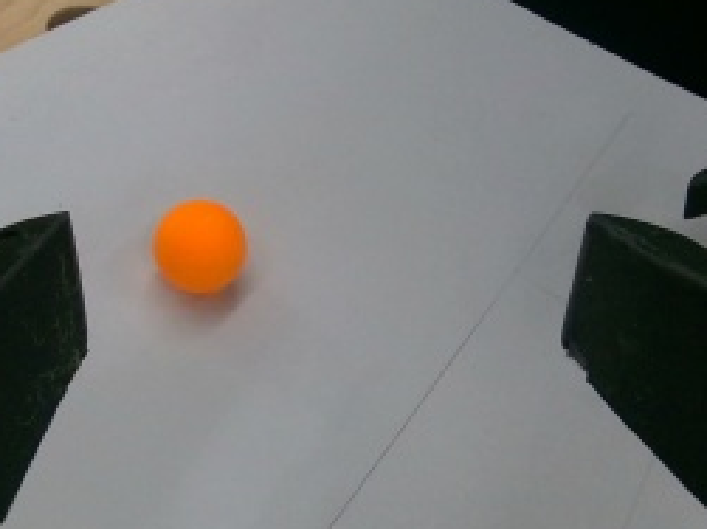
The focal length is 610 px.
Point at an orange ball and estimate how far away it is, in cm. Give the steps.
Pixel: (198, 249)
Edges: (199, 201), (199, 294)
Size in pixels = 294 - 201 = 93 px
Physical size ~ 3.9 cm
Distance from the camera = focal length * physical size / size in pixels = 610 * 3.9 / 93 = 25.6 cm
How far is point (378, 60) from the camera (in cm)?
40.1
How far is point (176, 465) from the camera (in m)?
0.229
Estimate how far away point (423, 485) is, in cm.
23.9
